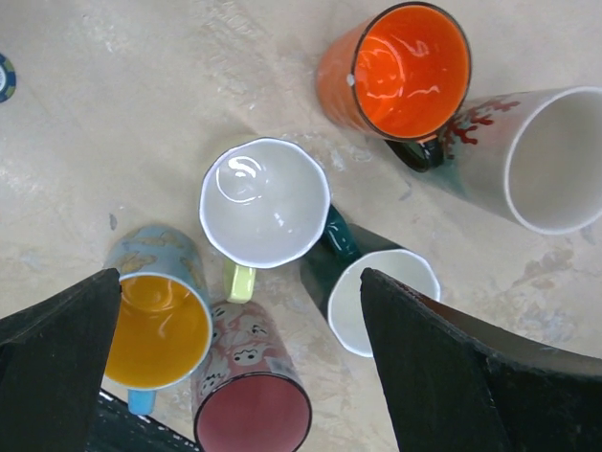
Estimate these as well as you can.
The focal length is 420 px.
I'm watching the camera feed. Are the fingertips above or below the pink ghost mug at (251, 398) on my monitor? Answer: Above
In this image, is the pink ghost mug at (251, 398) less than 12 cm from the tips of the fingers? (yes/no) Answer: No
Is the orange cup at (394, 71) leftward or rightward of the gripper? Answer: Right
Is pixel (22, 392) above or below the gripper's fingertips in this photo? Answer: Below
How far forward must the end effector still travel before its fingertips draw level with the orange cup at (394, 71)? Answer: 25.4 cm
